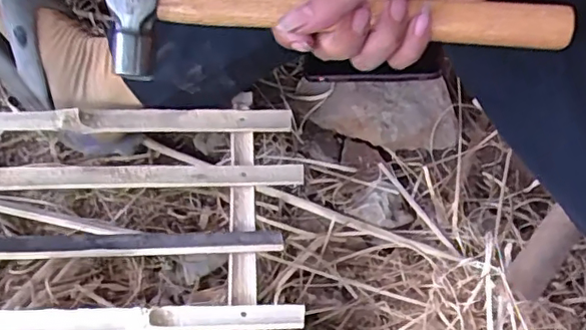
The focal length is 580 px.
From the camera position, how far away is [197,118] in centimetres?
60.9

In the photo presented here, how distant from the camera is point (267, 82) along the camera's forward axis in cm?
71.8

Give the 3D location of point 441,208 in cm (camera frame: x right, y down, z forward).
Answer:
(16.6, 4.9, 63.4)

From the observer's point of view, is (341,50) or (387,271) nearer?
(341,50)

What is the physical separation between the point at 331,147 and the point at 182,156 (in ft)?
0.589

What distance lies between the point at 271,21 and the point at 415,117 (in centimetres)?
34.4

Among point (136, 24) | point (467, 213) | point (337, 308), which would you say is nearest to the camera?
point (136, 24)

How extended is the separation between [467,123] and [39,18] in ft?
1.664

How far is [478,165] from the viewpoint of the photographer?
705mm

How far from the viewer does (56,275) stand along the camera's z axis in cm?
57.0

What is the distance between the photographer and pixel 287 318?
0.476 m

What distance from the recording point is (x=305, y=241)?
60.2cm

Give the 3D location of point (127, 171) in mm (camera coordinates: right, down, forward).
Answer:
(-154, 7, 557)

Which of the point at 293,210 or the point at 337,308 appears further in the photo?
the point at 293,210

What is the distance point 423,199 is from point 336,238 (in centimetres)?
11.6

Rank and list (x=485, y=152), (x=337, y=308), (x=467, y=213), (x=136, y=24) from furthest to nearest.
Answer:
1. (x=485, y=152)
2. (x=467, y=213)
3. (x=337, y=308)
4. (x=136, y=24)

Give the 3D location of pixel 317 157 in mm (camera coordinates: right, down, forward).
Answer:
(30, -7, 685)

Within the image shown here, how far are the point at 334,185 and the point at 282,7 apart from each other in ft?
1.114

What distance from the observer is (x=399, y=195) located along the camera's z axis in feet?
2.040

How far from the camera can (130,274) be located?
23.30 inches

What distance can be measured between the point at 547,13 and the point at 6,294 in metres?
0.527

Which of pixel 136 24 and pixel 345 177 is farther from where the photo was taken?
pixel 345 177

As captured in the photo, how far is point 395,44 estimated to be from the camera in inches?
13.08
